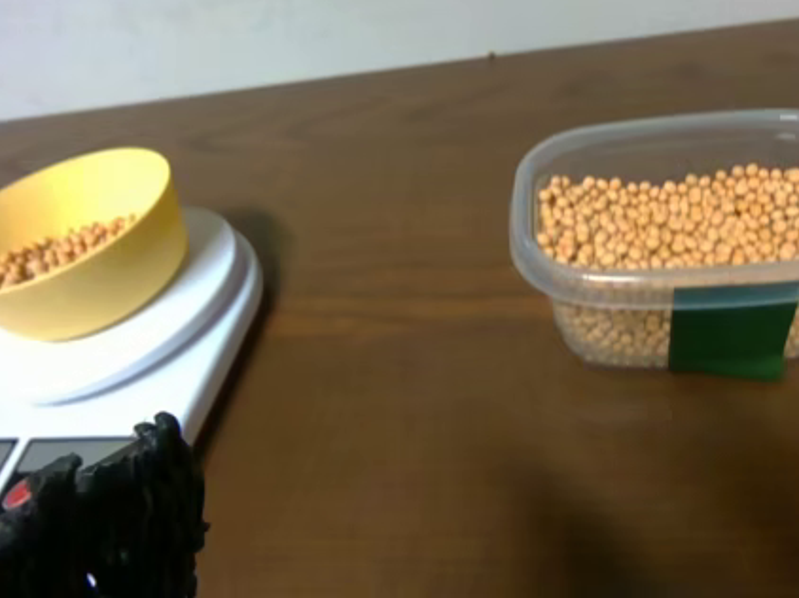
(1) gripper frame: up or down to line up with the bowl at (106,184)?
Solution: down
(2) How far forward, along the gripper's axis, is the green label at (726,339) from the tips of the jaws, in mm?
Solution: around 141 mm
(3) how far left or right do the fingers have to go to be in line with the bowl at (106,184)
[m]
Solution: left by 0.219 m
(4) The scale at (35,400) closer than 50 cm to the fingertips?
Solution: yes
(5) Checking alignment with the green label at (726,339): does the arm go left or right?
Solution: right
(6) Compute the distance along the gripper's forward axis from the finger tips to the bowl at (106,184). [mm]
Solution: around 261 mm
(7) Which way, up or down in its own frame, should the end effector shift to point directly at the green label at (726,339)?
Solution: down
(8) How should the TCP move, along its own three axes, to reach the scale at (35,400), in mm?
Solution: left by 217 mm, down by 113 mm and forward by 163 mm
